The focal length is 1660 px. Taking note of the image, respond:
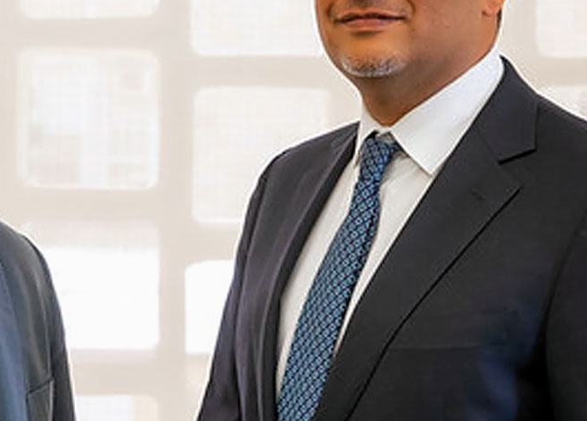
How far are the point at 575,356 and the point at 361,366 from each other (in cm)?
27

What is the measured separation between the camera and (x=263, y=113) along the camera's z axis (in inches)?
130

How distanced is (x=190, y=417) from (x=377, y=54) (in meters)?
1.28

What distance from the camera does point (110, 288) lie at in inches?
129

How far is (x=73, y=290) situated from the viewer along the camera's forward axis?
3278 millimetres

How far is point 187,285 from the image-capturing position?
10.8 ft

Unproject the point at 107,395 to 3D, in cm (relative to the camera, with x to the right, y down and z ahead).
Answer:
(-37, 37, 329)

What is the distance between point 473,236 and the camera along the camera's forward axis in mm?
2117

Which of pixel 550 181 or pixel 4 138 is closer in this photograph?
pixel 550 181

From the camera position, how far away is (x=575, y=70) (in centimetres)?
336

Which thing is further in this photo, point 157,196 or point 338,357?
point 157,196

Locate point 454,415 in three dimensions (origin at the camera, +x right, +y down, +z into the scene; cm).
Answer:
(20, 25, 206)

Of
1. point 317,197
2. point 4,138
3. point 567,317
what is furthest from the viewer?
point 4,138

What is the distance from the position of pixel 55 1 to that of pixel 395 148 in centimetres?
117

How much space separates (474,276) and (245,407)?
1.41 feet

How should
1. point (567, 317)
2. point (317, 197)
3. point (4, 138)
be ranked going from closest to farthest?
point (567, 317) → point (317, 197) → point (4, 138)

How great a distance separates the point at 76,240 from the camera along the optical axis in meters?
3.26

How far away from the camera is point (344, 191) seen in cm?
239

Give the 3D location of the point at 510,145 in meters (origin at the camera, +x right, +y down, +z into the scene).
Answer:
(0.28, -0.08, 2.18)

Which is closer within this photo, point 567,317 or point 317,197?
point 567,317

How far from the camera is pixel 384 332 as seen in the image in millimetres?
2108

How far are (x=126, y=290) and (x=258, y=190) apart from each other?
77cm

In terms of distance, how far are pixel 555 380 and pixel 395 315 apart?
8.5 inches
